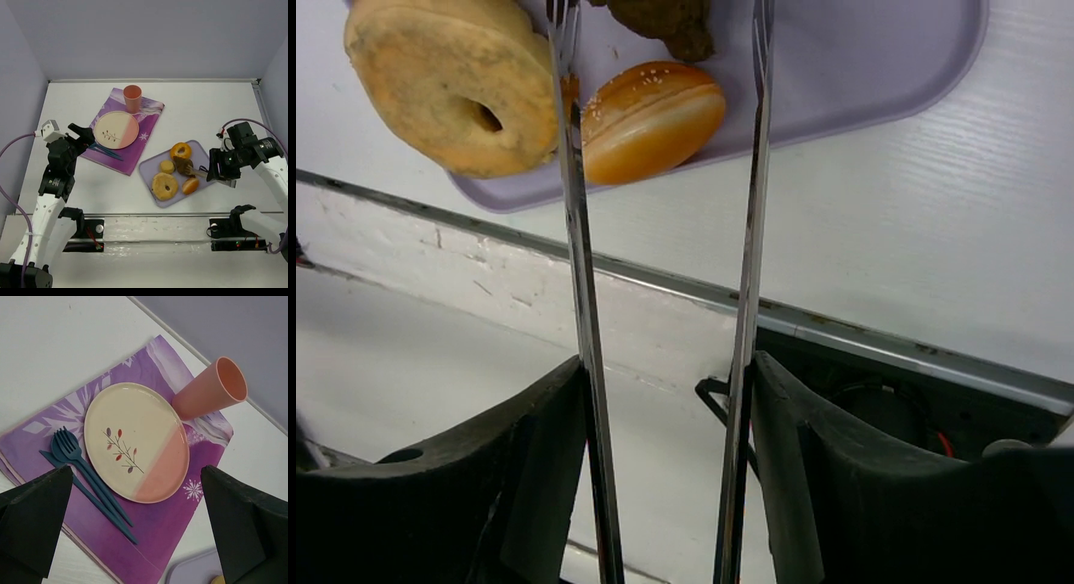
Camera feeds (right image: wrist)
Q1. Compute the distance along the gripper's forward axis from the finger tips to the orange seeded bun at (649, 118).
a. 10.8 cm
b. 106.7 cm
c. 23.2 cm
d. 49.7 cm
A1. a

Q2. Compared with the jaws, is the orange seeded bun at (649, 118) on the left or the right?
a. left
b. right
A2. a

